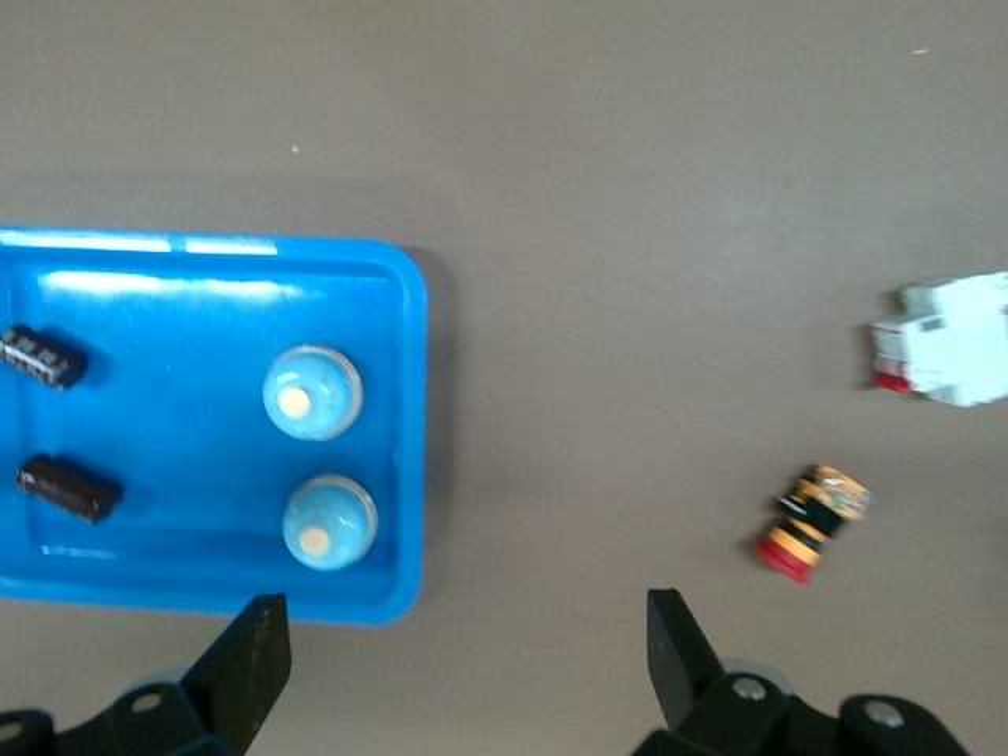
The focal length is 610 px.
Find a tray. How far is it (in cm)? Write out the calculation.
Location: (180, 318)
Edges: (204, 610), (216, 235)
Span in pixels = sqrt((216 - 204)^2 + (610 - 235)^2) = 375 px
True span ≈ 26.1 cm
Distance = focal length * true span / span in pixels = 610 * 26.1 / 375 = 42.5 cm
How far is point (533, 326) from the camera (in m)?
0.418
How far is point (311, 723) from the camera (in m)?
0.474
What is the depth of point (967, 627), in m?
0.429
